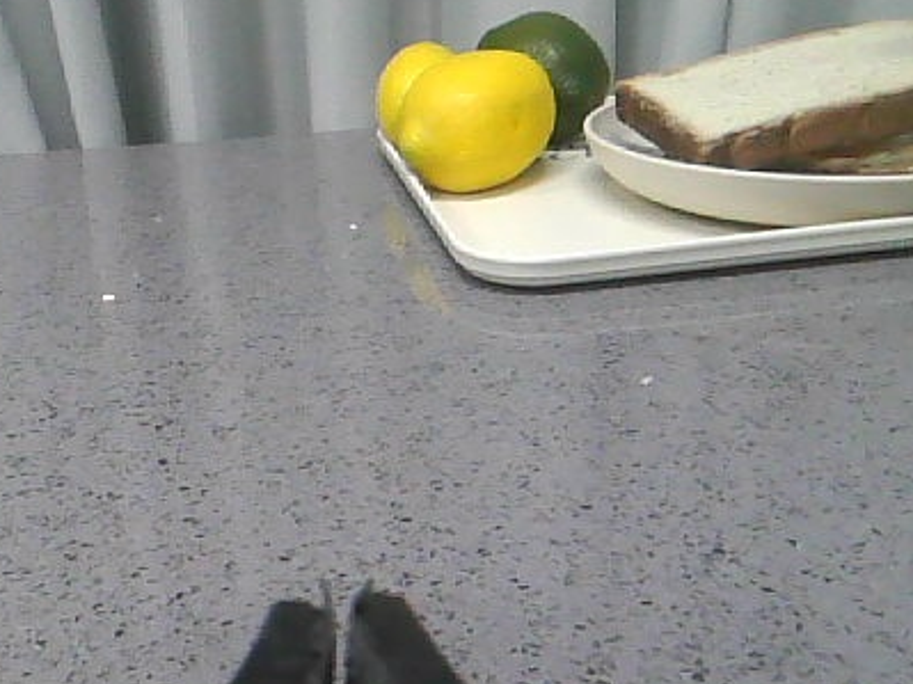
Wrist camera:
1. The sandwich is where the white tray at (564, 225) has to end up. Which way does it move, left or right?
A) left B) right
B
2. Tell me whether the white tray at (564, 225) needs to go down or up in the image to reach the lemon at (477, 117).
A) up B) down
A
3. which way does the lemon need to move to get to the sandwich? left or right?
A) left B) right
B
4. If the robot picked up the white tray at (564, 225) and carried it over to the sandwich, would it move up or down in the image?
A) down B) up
B
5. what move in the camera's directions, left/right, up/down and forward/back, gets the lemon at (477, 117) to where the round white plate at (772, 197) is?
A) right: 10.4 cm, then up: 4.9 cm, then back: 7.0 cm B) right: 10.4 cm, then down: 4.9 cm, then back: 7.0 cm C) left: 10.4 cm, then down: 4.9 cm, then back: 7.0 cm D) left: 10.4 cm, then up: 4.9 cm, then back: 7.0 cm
B
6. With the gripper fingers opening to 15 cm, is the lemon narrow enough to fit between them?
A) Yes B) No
A
